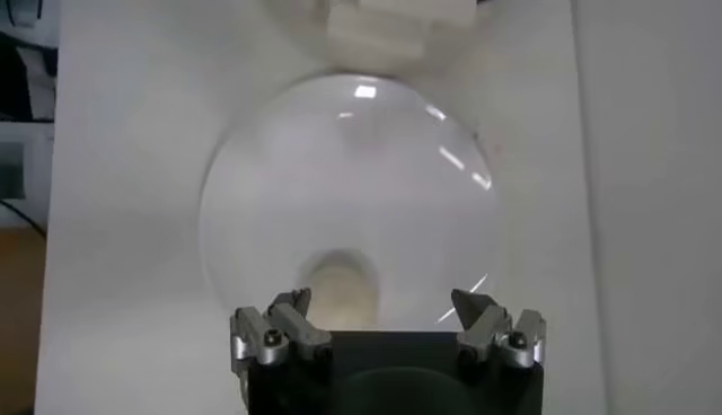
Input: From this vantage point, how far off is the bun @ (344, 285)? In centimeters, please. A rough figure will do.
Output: 37 cm
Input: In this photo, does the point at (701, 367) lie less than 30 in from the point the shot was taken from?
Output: yes
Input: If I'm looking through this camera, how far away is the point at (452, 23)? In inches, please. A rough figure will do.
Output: 10 in
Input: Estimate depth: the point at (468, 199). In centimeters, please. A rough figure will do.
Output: 42 cm
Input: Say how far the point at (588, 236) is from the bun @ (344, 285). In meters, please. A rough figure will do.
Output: 0.31 m
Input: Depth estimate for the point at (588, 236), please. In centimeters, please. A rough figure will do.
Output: 45 cm
